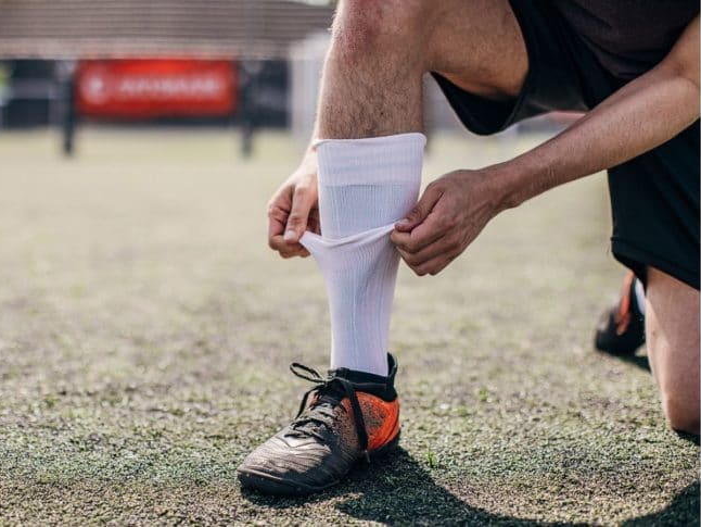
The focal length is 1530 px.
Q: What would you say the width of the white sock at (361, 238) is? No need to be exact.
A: Probably around 0.1 meters.
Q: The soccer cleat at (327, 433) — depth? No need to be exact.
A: 1.7 meters from the camera.
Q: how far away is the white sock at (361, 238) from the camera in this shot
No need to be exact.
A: Its depth is about 1.7 meters.
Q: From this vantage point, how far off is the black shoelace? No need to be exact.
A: Depth: 1.7 meters.
